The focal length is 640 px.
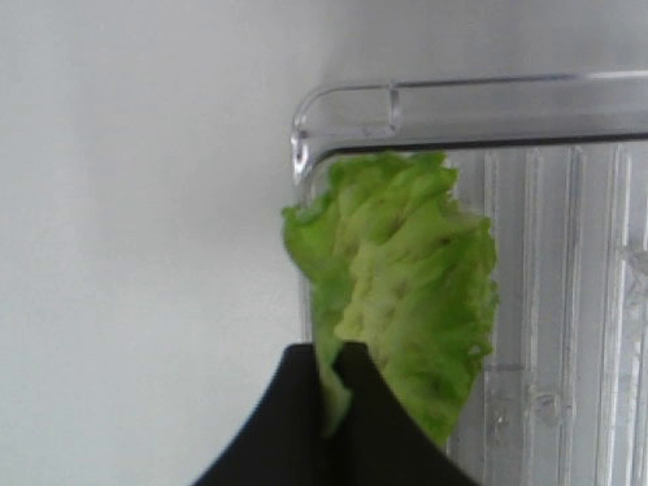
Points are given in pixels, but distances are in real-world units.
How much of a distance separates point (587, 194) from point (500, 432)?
0.075m

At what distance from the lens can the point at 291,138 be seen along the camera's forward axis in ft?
0.568

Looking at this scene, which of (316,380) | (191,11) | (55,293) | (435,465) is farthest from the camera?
(55,293)

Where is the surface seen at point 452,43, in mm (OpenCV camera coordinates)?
(34, -52, 166)

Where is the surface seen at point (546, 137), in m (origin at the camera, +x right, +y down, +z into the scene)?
(0.060, -0.028, 0.172)

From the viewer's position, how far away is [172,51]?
16.8 centimetres

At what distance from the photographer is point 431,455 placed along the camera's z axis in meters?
0.081

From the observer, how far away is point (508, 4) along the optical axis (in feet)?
0.537

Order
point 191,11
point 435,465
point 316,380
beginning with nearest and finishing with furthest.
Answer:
point 435,465 < point 316,380 < point 191,11

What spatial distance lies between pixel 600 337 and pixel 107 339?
0.143 meters

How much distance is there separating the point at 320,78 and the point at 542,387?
0.362 feet

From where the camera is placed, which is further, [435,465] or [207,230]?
[207,230]

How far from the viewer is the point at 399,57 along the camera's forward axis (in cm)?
16.7

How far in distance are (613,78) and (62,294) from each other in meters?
0.162

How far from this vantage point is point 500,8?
16.4 centimetres

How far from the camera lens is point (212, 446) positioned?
0.649ft

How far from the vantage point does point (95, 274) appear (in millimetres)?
184

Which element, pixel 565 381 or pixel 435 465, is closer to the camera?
pixel 435 465

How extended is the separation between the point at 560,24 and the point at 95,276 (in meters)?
0.144

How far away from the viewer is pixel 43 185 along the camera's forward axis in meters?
0.177

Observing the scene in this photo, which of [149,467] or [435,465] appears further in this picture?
[149,467]

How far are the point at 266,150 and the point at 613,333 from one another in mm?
112

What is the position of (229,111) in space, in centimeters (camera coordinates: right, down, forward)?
(-2.6, -3.6, 17.1)
